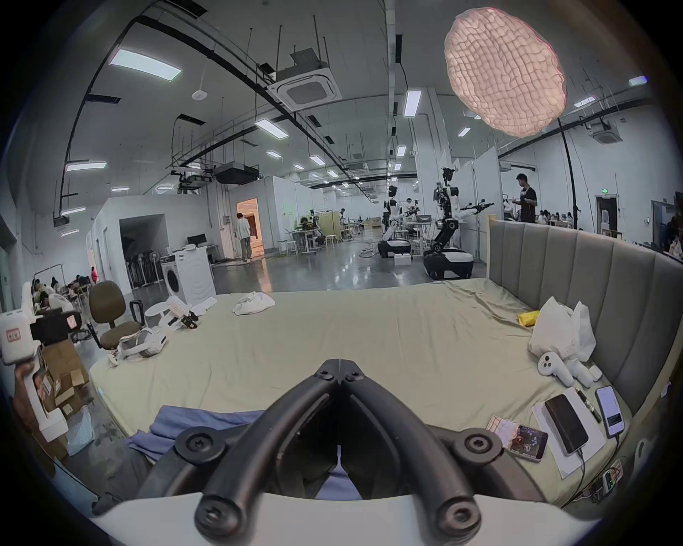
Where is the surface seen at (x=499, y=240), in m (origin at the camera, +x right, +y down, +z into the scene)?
(0.836, -0.175, 0.852)

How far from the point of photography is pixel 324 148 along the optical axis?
6290 millimetres

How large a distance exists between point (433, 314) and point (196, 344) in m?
1.014

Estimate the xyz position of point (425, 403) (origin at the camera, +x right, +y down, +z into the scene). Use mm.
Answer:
(190, 295, 371)

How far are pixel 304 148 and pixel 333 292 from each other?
760.1 centimetres

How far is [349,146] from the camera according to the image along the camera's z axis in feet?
24.078

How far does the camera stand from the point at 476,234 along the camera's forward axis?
3031 mm

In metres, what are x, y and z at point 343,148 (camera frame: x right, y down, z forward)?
(0.079, -5.263, 7.443)

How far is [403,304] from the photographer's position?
897 millimetres

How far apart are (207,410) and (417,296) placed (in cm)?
96.6

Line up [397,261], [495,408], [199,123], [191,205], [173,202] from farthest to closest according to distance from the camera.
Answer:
[191,205] > [173,202] > [199,123] > [397,261] > [495,408]

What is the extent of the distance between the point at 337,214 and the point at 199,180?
5.554 meters

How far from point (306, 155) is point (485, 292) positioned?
817.8 centimetres

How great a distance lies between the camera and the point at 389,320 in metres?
0.770

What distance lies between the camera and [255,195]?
706.0cm

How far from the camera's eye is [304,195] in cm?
767.3

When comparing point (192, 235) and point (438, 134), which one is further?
point (192, 235)

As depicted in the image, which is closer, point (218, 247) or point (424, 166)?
point (424, 166)

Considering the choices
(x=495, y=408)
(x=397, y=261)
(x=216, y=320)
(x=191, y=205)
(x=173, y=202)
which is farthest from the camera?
(x=191, y=205)

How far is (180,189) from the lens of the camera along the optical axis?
5.750 meters

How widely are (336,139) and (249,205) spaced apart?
4.459m

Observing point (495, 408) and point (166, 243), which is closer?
point (495, 408)

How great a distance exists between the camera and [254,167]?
6.832 metres
